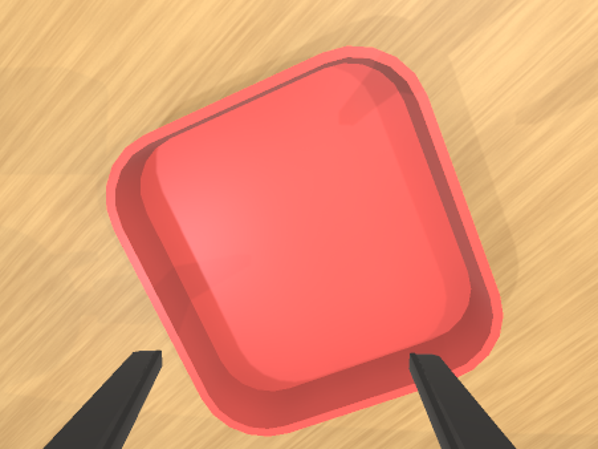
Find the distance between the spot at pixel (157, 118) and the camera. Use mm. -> 210 mm
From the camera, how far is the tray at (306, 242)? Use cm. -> 22.0 cm
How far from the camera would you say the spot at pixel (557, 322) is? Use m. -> 0.229 m
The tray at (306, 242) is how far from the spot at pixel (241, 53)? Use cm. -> 9.1 cm
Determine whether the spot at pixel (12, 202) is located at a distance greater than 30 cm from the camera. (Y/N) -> N
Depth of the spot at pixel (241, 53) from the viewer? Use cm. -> 20.2 cm
